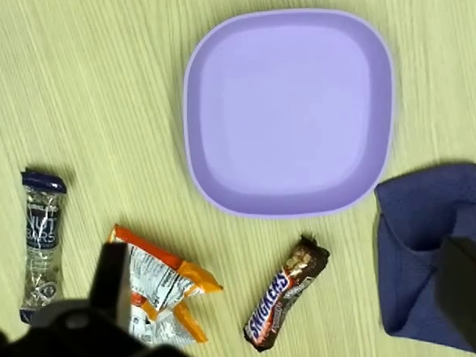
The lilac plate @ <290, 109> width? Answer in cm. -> 19 centimeters.
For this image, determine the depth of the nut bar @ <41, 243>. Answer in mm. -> 556 millimeters.
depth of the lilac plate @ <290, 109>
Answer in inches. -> 21 inches.
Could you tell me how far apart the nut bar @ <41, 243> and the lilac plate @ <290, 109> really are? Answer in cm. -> 27 centimeters.
